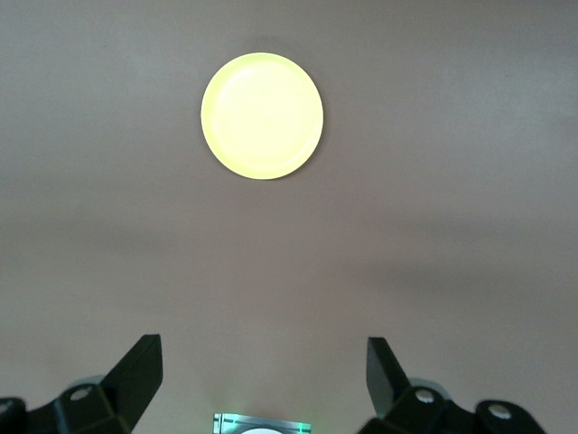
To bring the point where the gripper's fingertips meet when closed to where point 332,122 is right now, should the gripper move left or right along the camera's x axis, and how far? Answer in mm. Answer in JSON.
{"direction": "right", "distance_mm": 75}

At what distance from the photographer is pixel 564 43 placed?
0.502 m

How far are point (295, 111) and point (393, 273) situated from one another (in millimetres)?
315

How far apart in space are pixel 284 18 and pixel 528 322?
650 millimetres

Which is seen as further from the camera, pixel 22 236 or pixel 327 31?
pixel 22 236

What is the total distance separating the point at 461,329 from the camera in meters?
0.621

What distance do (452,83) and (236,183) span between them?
366mm

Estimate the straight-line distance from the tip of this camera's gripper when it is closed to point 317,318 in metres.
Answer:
0.484

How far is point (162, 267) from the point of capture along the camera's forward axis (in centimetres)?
61.8

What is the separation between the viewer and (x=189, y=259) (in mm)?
612

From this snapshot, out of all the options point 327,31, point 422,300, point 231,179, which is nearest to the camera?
point 327,31

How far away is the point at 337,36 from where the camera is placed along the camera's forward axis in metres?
0.513

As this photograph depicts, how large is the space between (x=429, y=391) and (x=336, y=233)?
484 mm

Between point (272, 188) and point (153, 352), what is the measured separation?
0.445 m

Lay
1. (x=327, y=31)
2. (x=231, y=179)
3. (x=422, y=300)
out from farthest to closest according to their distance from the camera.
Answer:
(x=422, y=300)
(x=231, y=179)
(x=327, y=31)

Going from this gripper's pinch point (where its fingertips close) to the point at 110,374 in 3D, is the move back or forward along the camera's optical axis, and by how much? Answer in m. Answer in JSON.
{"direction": "back", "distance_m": 0.047}

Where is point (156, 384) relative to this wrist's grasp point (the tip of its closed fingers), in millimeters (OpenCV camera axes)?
(-45, 10, -19)

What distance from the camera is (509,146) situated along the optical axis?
0.540 metres

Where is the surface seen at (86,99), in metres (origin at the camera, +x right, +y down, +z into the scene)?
(-0.327, -0.190, 0.552)

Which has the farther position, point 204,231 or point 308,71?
point 204,231

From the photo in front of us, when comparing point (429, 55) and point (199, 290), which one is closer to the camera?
point (429, 55)

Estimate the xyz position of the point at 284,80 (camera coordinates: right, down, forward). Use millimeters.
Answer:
(-10, -208, 523)

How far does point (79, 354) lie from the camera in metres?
0.672

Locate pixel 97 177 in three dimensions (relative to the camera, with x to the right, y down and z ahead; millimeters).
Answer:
(-324, -68, 583)

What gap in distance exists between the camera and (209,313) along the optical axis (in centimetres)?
63.6

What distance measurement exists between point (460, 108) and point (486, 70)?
0.063 m

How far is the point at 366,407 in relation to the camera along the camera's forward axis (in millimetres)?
672
